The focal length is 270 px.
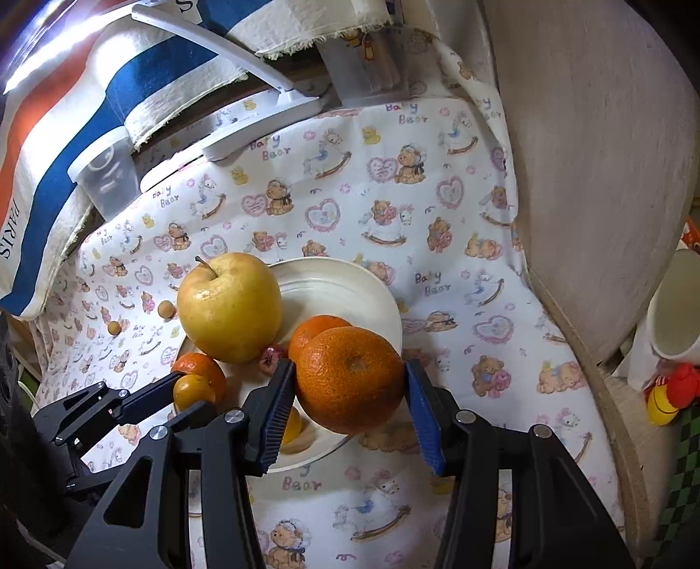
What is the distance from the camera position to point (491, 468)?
52 millimetres

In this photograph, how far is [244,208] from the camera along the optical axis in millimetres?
253

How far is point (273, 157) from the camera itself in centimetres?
22.3

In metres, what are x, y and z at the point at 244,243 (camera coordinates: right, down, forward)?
(-0.116, -0.057, 0.277)

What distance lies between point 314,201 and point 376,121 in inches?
3.95

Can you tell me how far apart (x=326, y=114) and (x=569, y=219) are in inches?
9.20

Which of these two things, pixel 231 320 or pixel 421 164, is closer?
pixel 231 320

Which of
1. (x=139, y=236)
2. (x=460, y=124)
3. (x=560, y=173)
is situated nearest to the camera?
(x=560, y=173)

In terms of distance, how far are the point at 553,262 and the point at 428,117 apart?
0.175m

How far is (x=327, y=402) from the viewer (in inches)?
3.94

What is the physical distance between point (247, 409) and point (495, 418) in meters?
0.154

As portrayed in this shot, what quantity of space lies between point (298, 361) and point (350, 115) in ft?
0.708

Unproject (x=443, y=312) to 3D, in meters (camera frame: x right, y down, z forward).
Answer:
(0.085, 0.016, 0.236)

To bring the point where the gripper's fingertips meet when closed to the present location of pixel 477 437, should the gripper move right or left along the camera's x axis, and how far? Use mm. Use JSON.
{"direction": "right", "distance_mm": 37}

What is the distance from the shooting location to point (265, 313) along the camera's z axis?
0.616 ft

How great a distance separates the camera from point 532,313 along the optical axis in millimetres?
190

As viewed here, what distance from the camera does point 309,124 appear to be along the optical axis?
0.211 m

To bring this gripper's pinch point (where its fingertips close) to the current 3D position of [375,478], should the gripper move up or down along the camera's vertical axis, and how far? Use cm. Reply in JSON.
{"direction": "down", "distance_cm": 7.8}

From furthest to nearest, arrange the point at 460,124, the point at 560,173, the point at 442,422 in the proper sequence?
1. the point at 460,124
2. the point at 560,173
3. the point at 442,422

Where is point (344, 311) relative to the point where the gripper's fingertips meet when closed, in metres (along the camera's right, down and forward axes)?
(-0.005, -0.023, 0.095)

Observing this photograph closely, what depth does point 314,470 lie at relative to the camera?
141mm

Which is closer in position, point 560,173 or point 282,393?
point 282,393

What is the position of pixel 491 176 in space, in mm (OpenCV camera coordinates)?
(144, -121, 229)

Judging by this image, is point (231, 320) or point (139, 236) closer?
point (231, 320)

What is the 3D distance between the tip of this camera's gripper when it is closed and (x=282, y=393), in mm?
44

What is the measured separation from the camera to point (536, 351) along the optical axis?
0.547 feet

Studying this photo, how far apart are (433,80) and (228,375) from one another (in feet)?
1.208
